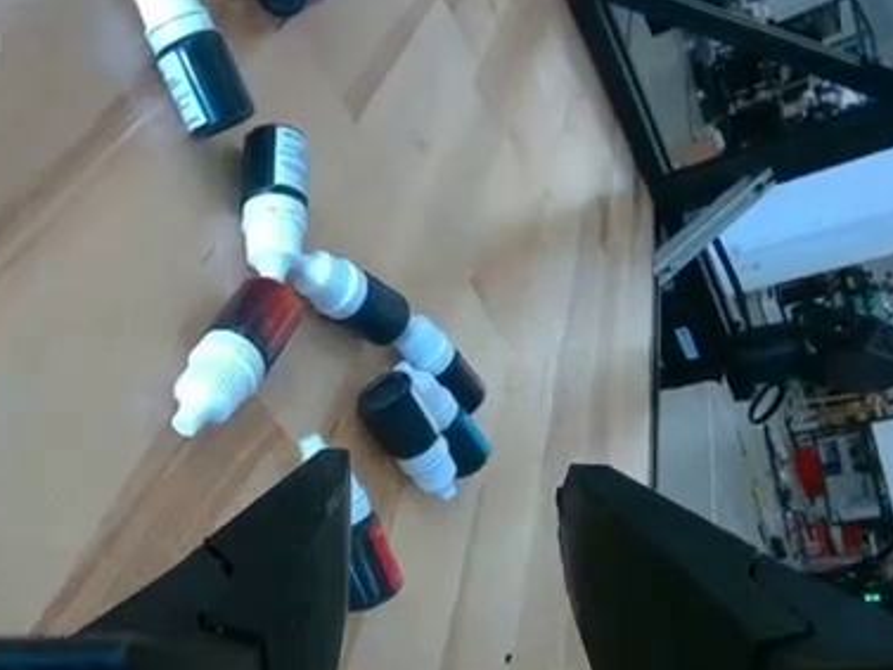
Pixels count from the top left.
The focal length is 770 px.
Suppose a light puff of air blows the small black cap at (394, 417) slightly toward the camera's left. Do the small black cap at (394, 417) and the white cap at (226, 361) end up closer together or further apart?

closer together

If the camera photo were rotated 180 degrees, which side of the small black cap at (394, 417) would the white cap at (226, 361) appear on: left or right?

right

